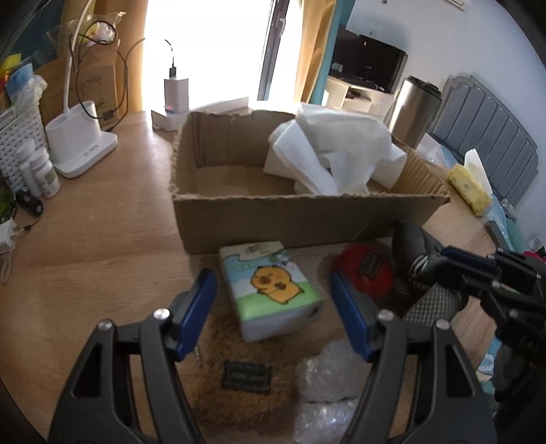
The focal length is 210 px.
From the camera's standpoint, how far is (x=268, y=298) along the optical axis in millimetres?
104

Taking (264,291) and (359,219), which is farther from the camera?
(359,219)

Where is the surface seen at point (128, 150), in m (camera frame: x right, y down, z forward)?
(-0.202, -0.101, 0.234)

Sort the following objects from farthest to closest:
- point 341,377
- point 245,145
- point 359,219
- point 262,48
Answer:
1. point 262,48
2. point 245,145
3. point 359,219
4. point 341,377

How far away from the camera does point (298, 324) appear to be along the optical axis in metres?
0.105

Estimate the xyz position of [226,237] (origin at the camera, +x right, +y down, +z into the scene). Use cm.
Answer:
(-3.0, 1.1, 13.8)

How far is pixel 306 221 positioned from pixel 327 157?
105mm

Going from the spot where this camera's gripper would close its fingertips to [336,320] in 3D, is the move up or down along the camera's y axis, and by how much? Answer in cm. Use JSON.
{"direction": "down", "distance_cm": 4.0}

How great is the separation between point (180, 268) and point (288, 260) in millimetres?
83

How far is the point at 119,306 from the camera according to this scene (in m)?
0.115

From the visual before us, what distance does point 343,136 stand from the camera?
19.5 centimetres

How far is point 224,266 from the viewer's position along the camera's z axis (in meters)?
0.128

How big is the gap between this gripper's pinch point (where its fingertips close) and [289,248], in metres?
0.048

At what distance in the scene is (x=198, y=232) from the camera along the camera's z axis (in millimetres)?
126

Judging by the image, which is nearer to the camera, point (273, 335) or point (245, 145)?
point (273, 335)

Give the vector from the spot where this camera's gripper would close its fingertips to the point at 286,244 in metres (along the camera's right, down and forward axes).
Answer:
(0.012, -0.016, 0.033)

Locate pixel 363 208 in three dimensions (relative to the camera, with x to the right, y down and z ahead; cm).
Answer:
(6.4, -0.9, 13.6)

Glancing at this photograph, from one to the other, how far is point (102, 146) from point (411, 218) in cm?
39.6

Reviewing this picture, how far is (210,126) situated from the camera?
18.7cm

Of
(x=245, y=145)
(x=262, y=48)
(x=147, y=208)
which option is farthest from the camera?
(x=262, y=48)

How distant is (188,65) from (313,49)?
2.133 ft

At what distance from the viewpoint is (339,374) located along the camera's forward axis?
0.087 meters

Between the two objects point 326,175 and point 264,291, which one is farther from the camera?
point 326,175

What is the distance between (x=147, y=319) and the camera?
0.068 metres

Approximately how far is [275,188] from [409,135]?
31.1cm

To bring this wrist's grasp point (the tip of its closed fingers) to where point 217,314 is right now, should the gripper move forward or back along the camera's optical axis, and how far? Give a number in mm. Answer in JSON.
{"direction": "back", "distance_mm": 21}

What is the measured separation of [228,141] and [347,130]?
0.123m
